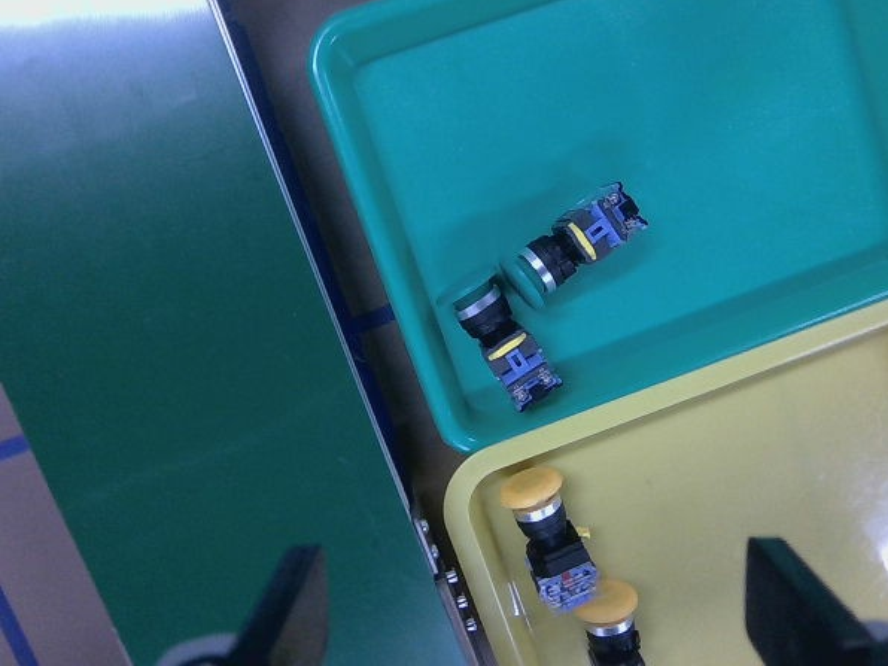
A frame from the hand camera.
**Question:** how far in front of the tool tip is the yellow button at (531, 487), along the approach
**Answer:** Approximately 23.0 centimetres.

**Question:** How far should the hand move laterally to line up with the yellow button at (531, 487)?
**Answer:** It's 1.7 centimetres to the right.

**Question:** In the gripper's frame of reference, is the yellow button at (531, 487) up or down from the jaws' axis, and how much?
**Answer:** Move 7.1 centimetres down.

